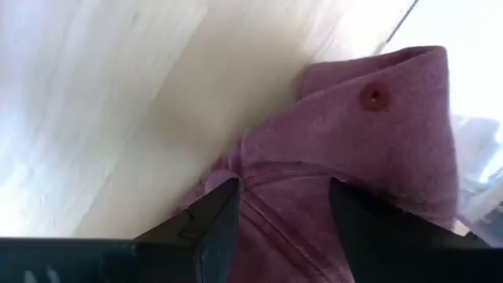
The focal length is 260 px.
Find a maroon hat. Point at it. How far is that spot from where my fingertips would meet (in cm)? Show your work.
Where the fingertips would meet: pixel (277, 188), depth ≈ 11.0 cm
Maroon hat: pixel (369, 149), depth ≈ 8.4 cm
Ahead = object depth − fingertip depth = 8.4 − 11.0 = -2.6 cm
Right of the fingertips ≈ 2.9 cm
Down from the fingertips ≈ -1.7 cm
Distance = √(ahead² + right² + down²) = √((-2.6)² + 2.9² + (-1.7)²) = 4.2 cm
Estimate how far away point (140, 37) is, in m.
0.08
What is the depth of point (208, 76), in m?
0.10
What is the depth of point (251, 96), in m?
0.11
